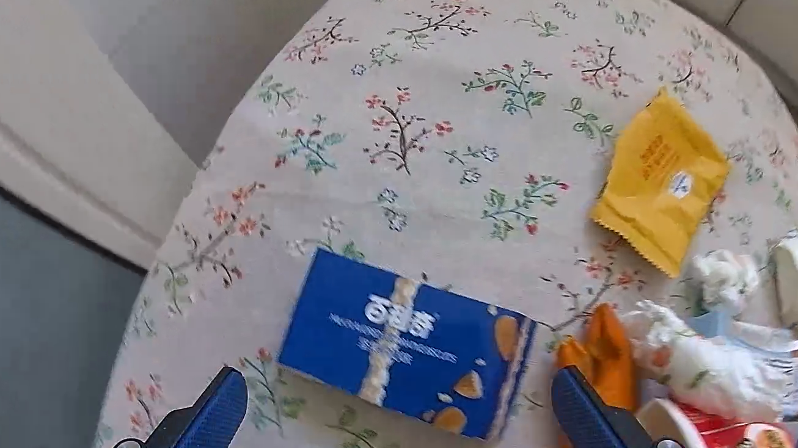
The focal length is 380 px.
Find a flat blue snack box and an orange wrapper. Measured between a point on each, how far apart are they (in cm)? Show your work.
Flat blue snack box: pixel (405, 343), depth ≈ 15.0 cm
Orange wrapper: pixel (603, 351), depth ≈ 15.0 cm
Gap across the image ≈ 9.0 cm
Depth gap = 15.0 - 15.0 = 0.0 cm
Straight-line distance = √(gap across the image² + depth gap²) = √(9.0² + 0.0²) = 9.0 cm
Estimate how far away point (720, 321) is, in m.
0.14
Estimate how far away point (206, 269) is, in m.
0.18
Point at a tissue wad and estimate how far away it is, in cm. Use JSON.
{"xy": [701, 357], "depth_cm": 10.8}
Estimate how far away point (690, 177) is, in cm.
17.9
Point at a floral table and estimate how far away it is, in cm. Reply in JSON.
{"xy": [432, 71], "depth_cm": 21.3}
